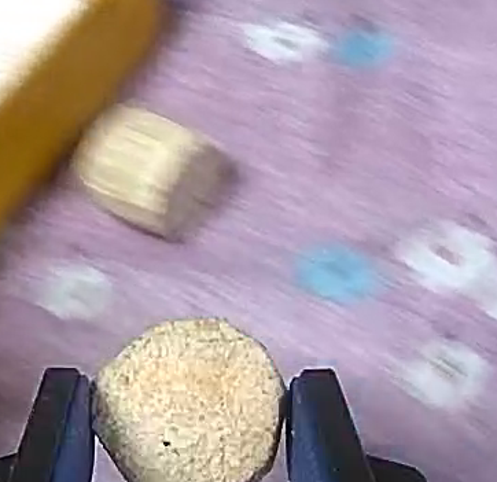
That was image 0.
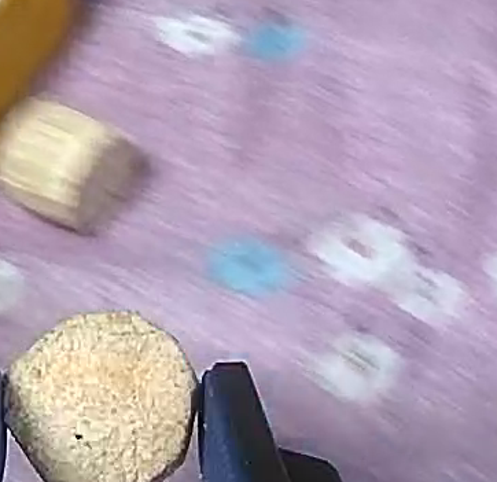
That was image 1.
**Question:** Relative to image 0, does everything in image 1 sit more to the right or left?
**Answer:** left

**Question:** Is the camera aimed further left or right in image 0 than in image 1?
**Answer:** left

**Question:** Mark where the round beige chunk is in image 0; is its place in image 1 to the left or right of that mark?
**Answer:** left

